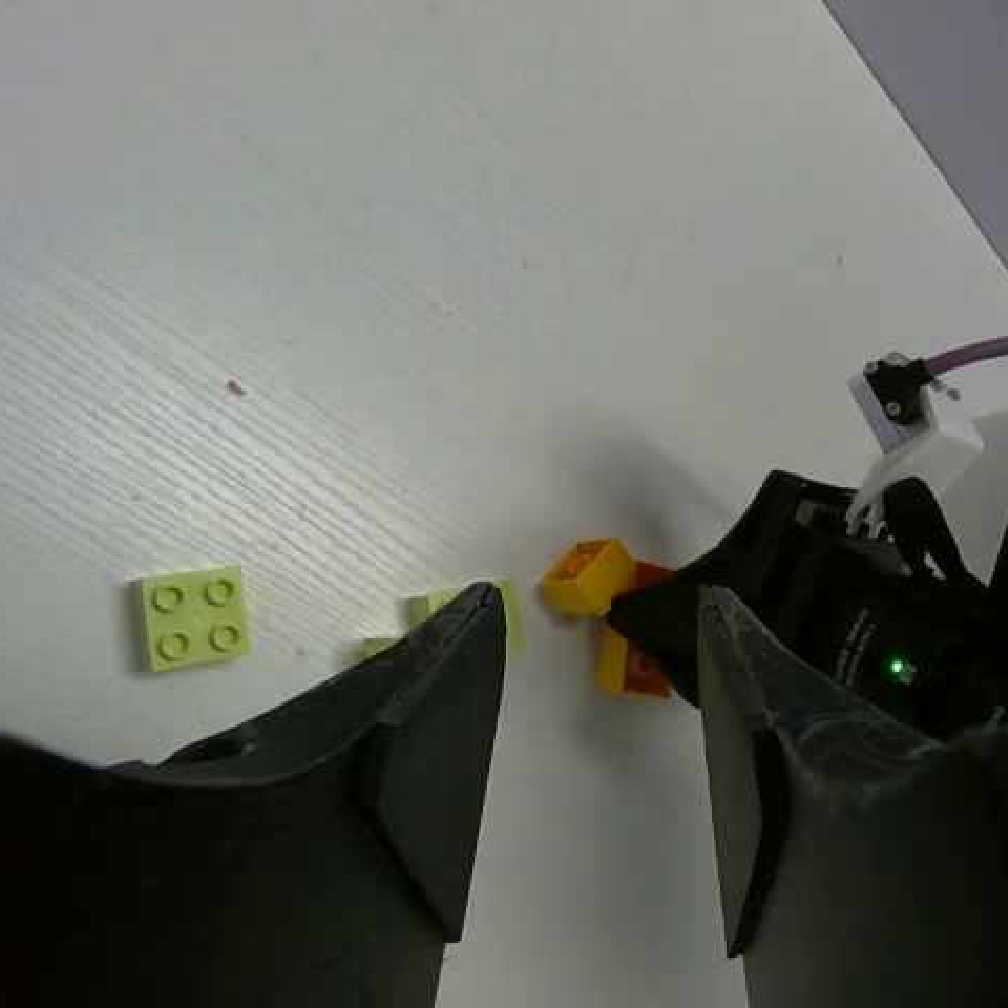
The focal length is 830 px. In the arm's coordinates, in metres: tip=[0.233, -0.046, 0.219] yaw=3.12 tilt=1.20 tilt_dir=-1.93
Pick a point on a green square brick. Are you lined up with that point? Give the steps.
Green square brick: at (194, 614)
Going straight down, the gripper lands at: (250, 635)
Offset right in the picture ≈ -0.024 m
Offset up in the picture ≈ 0.005 m
Picture right, in the arm's axes = (cos(yaw), sin(yaw)) = (cos(3.12), sin(3.12)) = (-1.000, 0.022)
Picture up, in the arm's axes = (-sin(yaw), cos(yaw)) = (-0.022, -1.000)
Move = offset right × picture right + offset up × picture up = -0.024 × (-1.000, 0.022) + 0.005 × (-0.022, -1.000) = (0.024, -0.006) m
Goal = tip + move = (0.233, -0.046) + (0.024, -0.006) = (0.257, -0.052) m
Distance to move = √(0.024² + (-0.006)²) = 0.025 m
Lined up (within 0.02 m)? 0.025 ≥ 0.02, so no
